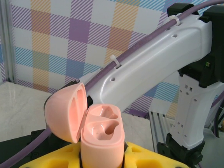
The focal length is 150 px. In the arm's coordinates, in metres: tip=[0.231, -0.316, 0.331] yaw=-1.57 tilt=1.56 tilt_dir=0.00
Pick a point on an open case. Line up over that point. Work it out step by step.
Open case: pixel (103, 136)
Spot straight below the gripper: (102, 151)
Error right in the picture ≈ -0.003 m
Error up in the picture ≈ -0.009 m (as if seen from straight overhead; perspective puts the point's pixel above the landing spot)
Picture right, in the arm's axes = (cos(yaw), sin(yaw)) = (cos(-1.57), sin(-1.57)) = (0.001, -1.000)
Picture up, in the arm's axes = (-sin(yaw), cos(yaw)) = (1.000, 0.001)
Move = error right × picture right + error up × picture up = -0.003 × (0.001, -1.000) + (-0.009) × (1.000, 0.001) = (-0.009, 0.003) m
New position = tip + move = (0.231, -0.316) + (-0.009, 0.003) = (0.222, -0.313) m
Length of the move = √((-0.009)² + 0.003²) = 0.009 m
Lined up to begin with (within 0.02 m)? 0.009 < 0.02, so yes
